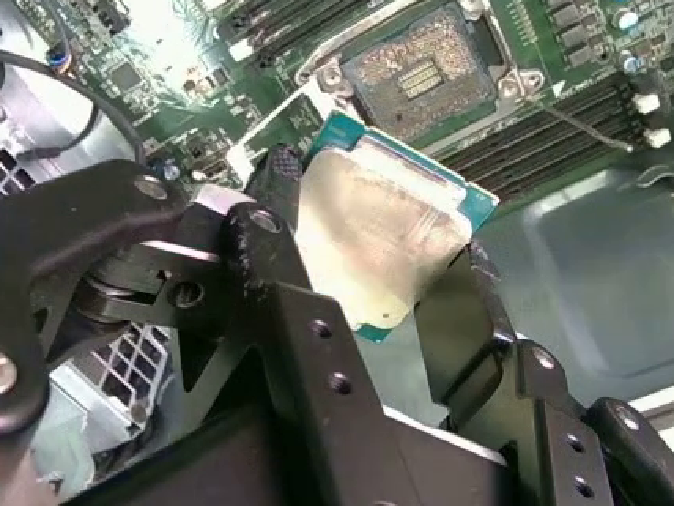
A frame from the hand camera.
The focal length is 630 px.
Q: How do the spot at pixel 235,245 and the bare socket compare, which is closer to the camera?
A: The spot at pixel 235,245.
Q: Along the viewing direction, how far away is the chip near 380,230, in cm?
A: 14.6 centimetres.
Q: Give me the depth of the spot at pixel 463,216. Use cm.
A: 14.5 centimetres.
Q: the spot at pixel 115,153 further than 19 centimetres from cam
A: Yes.
